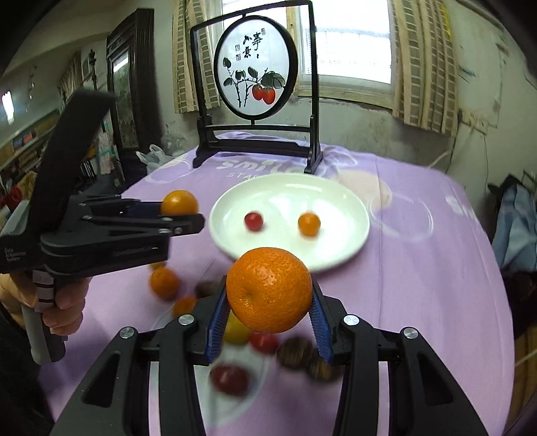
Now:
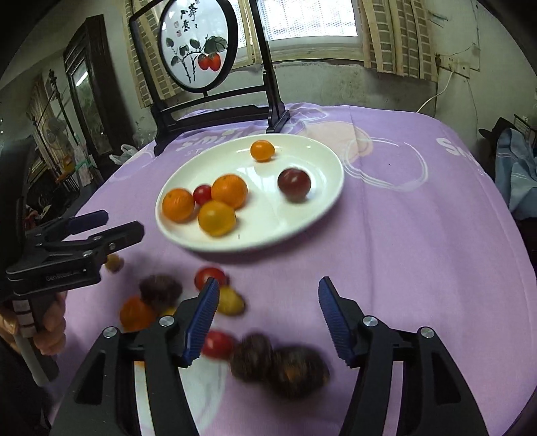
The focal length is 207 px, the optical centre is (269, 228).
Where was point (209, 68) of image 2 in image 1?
[262, 99]
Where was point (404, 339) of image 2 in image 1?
on the gripper
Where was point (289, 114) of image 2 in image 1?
[323, 156]
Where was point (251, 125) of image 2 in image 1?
[289, 160]
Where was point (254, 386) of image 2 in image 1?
[289, 376]
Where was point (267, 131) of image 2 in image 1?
[305, 170]
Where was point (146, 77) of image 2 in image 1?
[199, 91]
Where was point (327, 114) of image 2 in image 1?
[356, 162]
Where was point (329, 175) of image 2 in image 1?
[357, 224]
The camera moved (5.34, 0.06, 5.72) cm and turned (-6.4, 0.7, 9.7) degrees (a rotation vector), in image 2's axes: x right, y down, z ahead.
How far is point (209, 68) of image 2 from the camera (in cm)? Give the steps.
Match in image 1: (262, 99)
Lens distortion: too large to triangulate
Estimated depth ≈ 34.3 cm
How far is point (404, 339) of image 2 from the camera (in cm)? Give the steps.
Match in image 1: it moves with the camera, so can't triangulate
Estimated depth ≈ 6.6 cm
